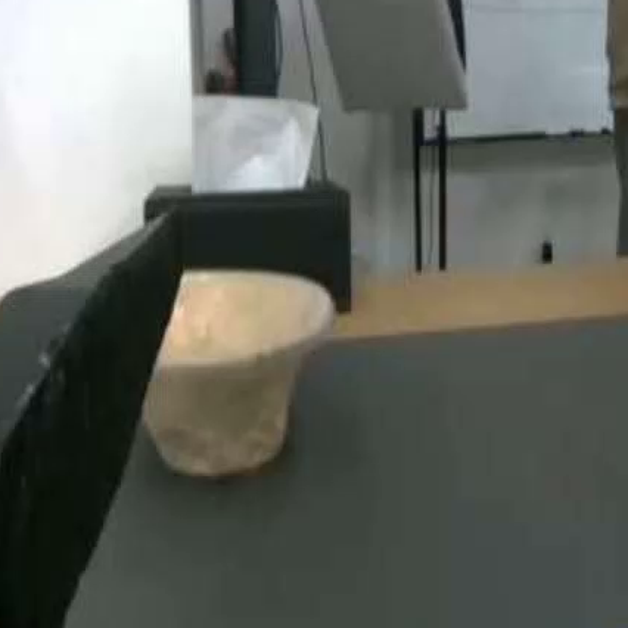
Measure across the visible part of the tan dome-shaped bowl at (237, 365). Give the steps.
Physical span ≈ 14.0 cm
Opposite edges: (203, 476), (266, 273)
Span in the image = √((266 - 203)² + (476 - 273)²) = 213 px
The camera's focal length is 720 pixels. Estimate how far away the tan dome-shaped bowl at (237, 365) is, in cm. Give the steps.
Depth = focal length · physical span / span in the image = 720 · 14.0 / 213 = 47.3 cm
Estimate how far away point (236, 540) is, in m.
0.358
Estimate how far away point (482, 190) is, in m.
3.210
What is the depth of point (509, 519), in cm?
37.6
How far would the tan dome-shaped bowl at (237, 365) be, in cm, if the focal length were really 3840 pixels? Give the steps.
Depth = focal length · physical span / span in the image = 3840 · 14.0 / 213 = 252.4 cm
